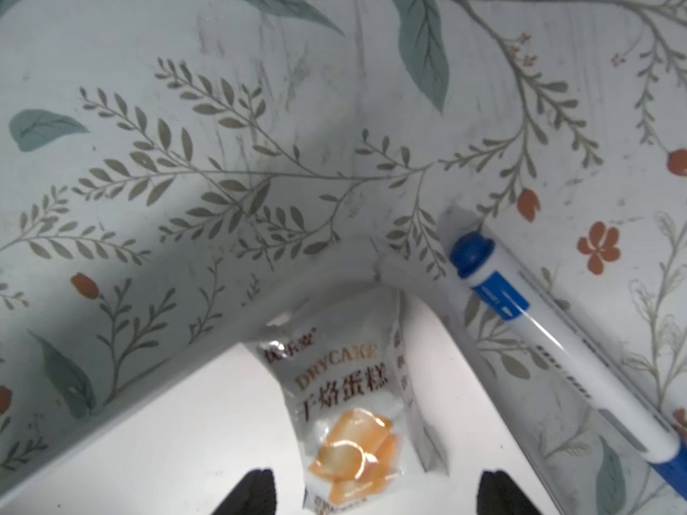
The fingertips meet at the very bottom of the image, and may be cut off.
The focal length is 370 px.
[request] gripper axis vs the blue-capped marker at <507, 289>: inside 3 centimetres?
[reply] Nope
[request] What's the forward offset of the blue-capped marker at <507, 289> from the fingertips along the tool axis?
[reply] Roughly 41 millimetres ahead of the tips.
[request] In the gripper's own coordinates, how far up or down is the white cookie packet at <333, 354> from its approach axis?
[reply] The gripper should go 22 millimetres up.
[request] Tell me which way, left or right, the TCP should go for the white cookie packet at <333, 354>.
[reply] Left, no doubt.
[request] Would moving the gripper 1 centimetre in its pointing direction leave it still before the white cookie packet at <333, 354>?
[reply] Yep
